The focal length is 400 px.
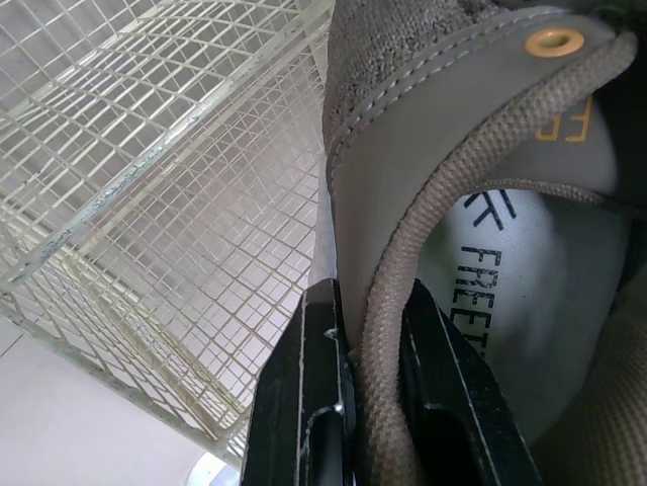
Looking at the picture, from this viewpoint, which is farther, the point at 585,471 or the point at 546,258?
the point at 546,258

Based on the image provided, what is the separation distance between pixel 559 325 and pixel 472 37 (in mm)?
67

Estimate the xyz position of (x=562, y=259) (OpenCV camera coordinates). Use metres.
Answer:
(0.057, 0.003, 0.092)

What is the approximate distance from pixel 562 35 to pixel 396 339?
0.054 metres

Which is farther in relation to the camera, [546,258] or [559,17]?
[546,258]

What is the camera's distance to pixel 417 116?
0.205ft

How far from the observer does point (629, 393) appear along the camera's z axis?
0.203ft

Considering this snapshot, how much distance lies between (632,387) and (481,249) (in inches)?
1.59

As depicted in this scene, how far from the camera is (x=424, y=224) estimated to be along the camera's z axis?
0.060 metres

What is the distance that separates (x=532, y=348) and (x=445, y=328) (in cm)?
4.1

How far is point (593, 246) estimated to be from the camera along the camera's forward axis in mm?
90

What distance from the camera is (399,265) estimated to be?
61 mm

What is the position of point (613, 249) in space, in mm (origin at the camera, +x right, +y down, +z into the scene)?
(66, 1, 88)

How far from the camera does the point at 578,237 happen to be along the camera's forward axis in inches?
3.55

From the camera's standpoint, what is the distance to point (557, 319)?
0.091m

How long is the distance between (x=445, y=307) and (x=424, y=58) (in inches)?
2.28

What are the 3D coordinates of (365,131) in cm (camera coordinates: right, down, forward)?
(0.7, -1.9, 6.7)

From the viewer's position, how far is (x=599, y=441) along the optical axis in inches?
2.47

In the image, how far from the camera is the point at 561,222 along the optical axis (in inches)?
3.56

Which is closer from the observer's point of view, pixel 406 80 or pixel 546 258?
pixel 406 80
